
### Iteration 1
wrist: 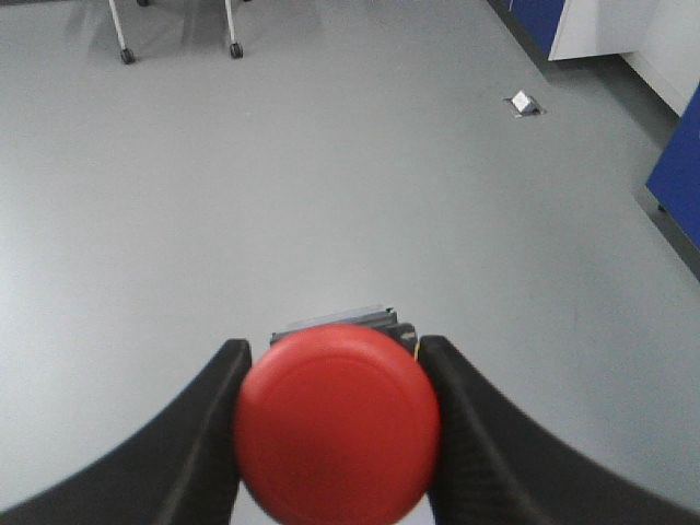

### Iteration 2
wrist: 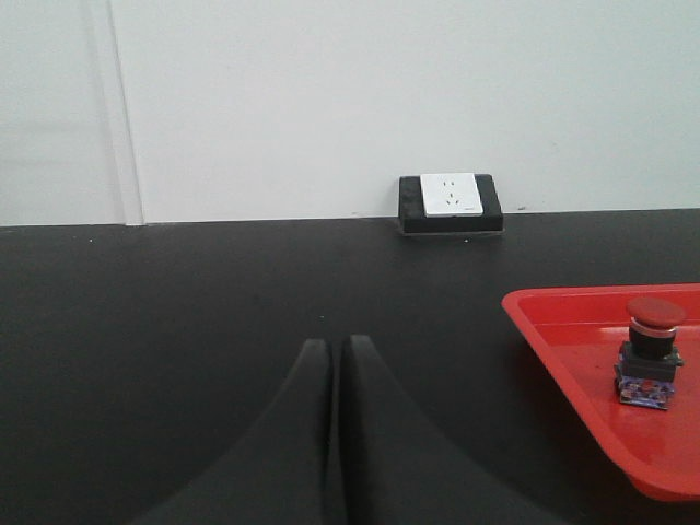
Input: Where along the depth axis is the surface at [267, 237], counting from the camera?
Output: Estimated at 3 ft.
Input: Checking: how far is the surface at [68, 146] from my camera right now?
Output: About 3 ft from the camera.
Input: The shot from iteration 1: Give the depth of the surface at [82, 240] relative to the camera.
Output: 5 ft or so.
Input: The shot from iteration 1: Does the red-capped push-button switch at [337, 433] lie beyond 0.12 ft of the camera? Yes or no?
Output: Yes.
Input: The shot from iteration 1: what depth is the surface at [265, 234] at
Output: Depth: 5 ft.
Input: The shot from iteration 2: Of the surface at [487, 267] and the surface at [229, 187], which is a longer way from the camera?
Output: My answer is the surface at [229, 187].
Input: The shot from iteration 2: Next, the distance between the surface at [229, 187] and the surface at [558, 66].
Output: ~2 ft
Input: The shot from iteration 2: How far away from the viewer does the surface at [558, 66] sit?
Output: That's 3 ft.
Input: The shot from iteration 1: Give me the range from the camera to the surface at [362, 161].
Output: Looks like 6 ft.
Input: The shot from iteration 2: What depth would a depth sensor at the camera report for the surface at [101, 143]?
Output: Roughly 3 ft.
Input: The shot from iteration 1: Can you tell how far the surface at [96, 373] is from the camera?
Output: 4 ft, roughly.
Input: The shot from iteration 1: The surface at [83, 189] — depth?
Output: Depth: 5 ft.
